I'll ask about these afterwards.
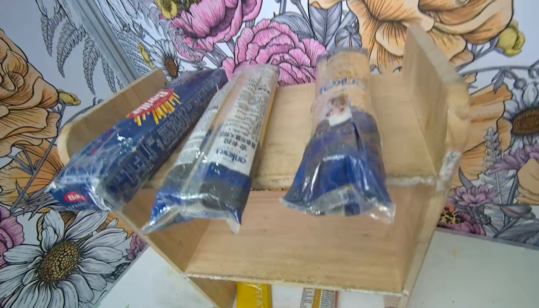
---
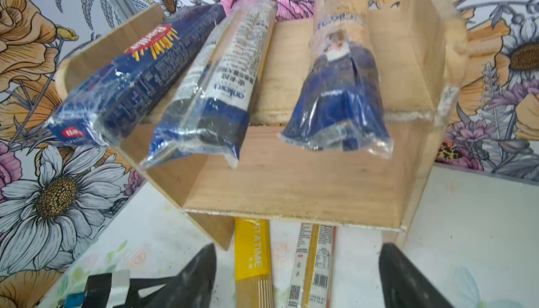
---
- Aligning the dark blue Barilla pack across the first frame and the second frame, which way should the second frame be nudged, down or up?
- down
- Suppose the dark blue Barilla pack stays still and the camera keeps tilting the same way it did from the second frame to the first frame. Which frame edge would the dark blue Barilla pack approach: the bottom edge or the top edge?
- the bottom edge
